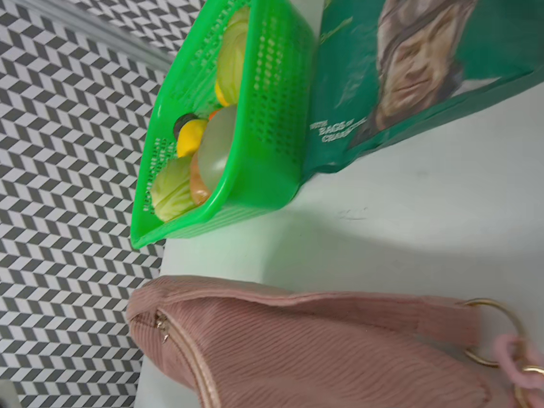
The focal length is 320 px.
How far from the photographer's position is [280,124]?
0.279 metres

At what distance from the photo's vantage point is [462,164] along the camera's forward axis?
0.207m

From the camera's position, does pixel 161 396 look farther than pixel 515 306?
Yes

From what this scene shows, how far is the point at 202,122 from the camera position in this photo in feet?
1.480

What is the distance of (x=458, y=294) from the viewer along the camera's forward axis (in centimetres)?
18.8

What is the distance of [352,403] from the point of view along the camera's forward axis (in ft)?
0.476

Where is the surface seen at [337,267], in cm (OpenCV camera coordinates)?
(4.8, 4.7, 25.5)

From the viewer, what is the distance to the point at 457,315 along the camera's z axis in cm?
17.3

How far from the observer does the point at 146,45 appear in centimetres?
66.3

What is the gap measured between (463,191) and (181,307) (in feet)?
0.593

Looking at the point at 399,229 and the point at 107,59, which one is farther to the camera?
the point at 107,59

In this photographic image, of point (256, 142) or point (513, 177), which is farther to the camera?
point (256, 142)

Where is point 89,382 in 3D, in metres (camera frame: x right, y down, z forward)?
(-0.393, 0.361, 0.607)

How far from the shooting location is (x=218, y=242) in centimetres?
41.8

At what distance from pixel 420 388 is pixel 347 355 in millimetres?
32

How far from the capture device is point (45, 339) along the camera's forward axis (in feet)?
1.817

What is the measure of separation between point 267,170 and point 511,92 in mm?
152

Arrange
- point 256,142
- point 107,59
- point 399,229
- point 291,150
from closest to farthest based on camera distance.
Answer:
1. point 399,229
2. point 256,142
3. point 291,150
4. point 107,59

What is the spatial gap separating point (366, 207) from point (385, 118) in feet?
0.186

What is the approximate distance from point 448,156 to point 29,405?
77.5cm

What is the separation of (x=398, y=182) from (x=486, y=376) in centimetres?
11.7

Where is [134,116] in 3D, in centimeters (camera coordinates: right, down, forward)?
(-30.2, -17.8, 68.6)

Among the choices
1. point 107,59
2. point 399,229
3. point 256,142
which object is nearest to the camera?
point 399,229
